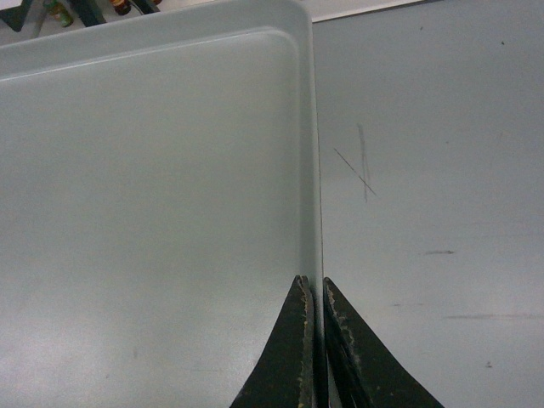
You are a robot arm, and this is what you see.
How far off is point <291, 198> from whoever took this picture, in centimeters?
12.7 cm

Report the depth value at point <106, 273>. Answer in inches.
5.0 in

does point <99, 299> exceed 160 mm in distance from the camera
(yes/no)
No

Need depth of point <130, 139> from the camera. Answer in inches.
6.3 in

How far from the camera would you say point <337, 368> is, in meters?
0.079 m

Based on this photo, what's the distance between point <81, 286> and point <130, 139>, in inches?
2.8 in

